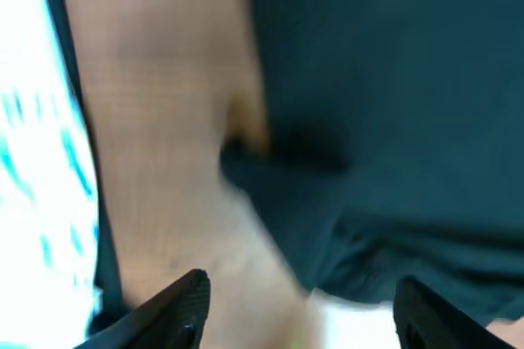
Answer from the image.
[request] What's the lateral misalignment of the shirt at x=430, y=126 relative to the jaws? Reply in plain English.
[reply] The left/right gap between the gripper fingers and the shirt at x=430, y=126 measures 88 millimeters right.
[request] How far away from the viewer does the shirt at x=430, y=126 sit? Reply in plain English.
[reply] The shirt at x=430, y=126 lies at roughly 218 millimeters from the camera.
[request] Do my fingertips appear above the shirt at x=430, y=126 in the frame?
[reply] No.
